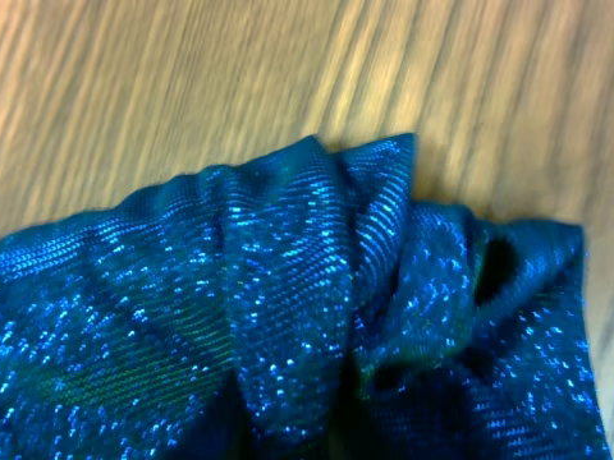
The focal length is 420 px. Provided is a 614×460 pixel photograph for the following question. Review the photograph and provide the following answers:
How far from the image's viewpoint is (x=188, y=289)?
11.8 centimetres

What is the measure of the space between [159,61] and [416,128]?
0.09 metres

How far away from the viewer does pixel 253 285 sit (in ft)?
0.31

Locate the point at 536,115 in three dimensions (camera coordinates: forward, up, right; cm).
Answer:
(11.0, 3.0, 5.9)

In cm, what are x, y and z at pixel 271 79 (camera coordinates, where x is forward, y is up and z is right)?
(12.9, 4.7, -1.1)

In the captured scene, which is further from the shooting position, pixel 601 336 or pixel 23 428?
pixel 23 428

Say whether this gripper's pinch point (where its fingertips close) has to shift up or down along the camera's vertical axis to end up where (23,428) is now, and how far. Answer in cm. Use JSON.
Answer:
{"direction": "down", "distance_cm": 2.9}

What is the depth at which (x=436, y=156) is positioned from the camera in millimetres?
116

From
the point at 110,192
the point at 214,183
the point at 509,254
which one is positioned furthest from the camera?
the point at 110,192

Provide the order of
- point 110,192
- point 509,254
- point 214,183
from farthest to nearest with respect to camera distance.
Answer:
point 110,192 → point 214,183 → point 509,254

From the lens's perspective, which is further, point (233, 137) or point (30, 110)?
point (30, 110)

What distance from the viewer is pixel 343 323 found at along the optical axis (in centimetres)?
9.0

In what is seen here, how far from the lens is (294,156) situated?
0.374 feet

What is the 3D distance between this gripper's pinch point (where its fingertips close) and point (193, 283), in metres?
0.04

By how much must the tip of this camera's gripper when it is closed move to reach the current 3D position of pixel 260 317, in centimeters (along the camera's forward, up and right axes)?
(-0.4, 1.5, -0.5)

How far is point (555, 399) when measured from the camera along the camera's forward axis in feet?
0.32

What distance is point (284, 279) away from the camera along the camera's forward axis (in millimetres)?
95

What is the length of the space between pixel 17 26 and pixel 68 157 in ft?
0.21

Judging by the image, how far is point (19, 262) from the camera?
5.26 inches

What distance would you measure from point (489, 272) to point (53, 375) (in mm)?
131

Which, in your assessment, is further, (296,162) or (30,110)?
(30,110)

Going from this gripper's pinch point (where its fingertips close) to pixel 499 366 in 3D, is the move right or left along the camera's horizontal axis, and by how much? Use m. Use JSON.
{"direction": "right", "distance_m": 0.050}

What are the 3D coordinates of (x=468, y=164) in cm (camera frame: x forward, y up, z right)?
(11.4, 1.8, 4.3)

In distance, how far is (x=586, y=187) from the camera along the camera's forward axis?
10.6 centimetres

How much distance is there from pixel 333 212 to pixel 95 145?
0.10 m

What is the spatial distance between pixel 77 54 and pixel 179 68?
0.150 feet

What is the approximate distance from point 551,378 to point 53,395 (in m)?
0.14
